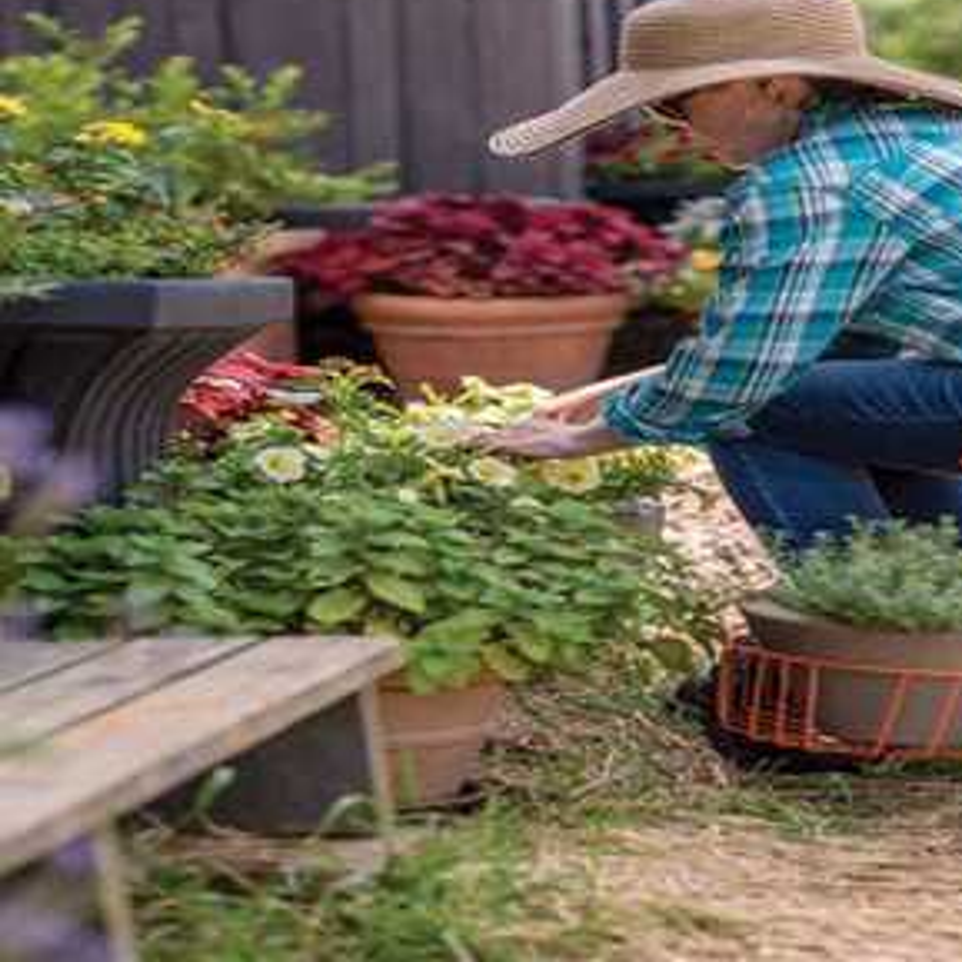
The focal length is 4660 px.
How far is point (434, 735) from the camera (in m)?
5.680
